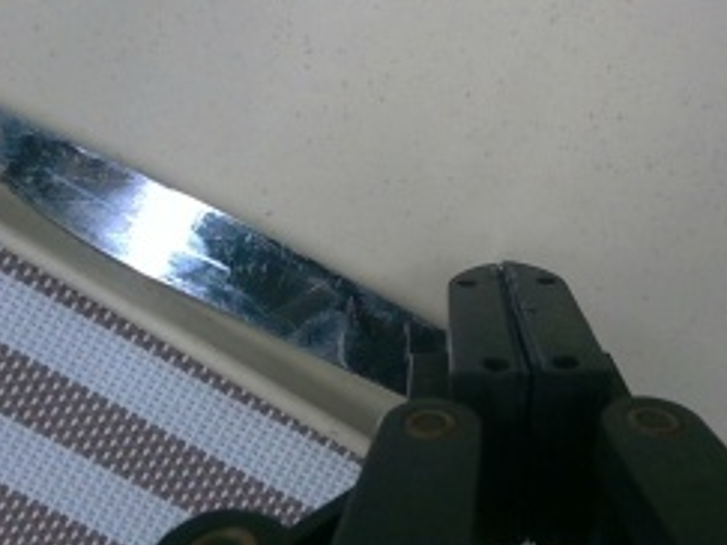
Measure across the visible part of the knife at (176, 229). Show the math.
True span ≈ 1.7 cm
Endpoints: (153, 278), (191, 200)
Span in pixels = √((191 - 153)² + (278 - 200)²) = 87 px
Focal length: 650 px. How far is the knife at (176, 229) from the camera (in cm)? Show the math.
Depth = focal length · true span / span in pixels = 650 · 1.7 / 87 = 12.7 cm
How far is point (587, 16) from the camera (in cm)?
12.3
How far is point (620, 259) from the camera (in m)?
0.126
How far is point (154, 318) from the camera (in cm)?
12.4
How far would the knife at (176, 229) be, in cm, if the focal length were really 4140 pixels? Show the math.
Depth = focal length · true span / span in pixels = 4140 · 1.7 / 87 = 80.9 cm
